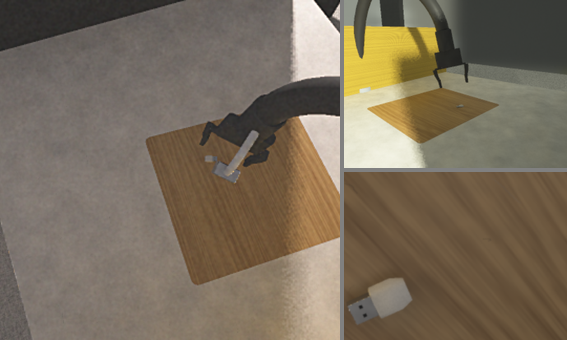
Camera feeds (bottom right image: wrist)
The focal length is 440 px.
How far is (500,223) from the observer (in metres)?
0.222

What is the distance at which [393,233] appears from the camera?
0.206 meters

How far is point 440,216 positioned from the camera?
0.210 meters

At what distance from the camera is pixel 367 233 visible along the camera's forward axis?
7.96 inches

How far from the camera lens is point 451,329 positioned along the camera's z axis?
9.44 inches

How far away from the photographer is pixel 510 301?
0.244 metres

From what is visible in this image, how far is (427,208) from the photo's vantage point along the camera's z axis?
0.679ft
